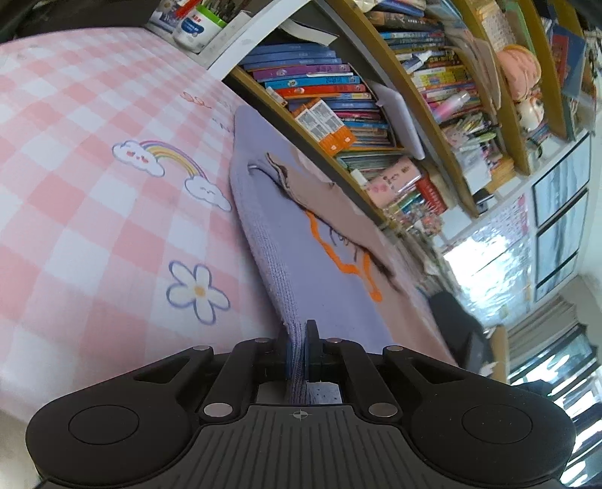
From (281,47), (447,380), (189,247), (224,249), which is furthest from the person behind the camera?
(281,47)

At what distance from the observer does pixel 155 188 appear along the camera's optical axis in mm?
157

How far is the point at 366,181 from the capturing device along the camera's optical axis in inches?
28.86

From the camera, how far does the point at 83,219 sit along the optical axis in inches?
4.00

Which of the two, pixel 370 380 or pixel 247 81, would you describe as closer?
pixel 370 380

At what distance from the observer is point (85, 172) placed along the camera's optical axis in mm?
114

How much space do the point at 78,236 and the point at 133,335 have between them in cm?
5.1

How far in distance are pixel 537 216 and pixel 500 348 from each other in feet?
6.514

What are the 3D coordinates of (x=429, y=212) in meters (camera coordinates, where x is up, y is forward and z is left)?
(0.168, 0.912, -0.450)

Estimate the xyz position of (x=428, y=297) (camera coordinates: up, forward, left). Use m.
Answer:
(-0.114, 0.799, -0.389)

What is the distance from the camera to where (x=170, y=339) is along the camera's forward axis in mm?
110

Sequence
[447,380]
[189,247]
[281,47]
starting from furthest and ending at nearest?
1. [281,47]
2. [189,247]
3. [447,380]

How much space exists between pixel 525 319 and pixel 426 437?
4.202m

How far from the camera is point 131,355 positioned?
0.090 metres

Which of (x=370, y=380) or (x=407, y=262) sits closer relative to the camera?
(x=370, y=380)

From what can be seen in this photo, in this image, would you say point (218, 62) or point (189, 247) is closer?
point (189, 247)

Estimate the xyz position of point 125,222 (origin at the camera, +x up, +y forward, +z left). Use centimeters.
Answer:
(2.0, 12.4, 9.0)

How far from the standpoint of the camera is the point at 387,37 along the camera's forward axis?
0.509 meters

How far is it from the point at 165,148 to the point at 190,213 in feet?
0.227

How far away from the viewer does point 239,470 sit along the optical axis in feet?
0.136

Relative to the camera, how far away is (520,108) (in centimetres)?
59.4

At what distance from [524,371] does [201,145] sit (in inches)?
174.33
